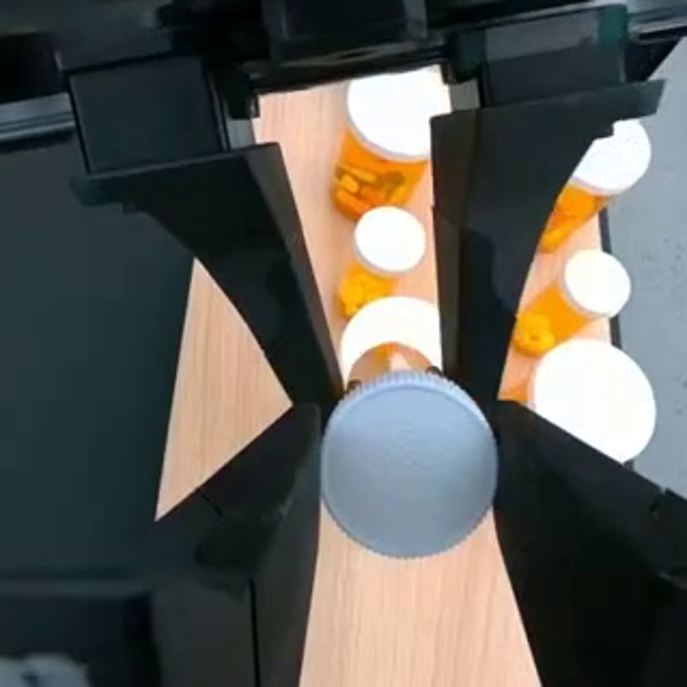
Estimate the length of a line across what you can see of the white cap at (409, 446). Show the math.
Real size ≈ 2.7 cm
Opposite edges: (409, 371), (409, 556)
Apparent size = 556 - 371 = 185 px
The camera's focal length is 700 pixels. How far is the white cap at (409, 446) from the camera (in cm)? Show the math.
Depth = focal length × real size / apparent size = 700 × 2.7 / 185 = 10.2 cm
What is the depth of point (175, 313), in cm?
34.5
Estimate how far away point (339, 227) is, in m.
0.326
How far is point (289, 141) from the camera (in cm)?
34.0
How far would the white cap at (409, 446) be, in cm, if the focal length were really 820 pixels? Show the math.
Depth = focal length × real size / apparent size = 820 × 2.7 / 185 = 12.0 cm
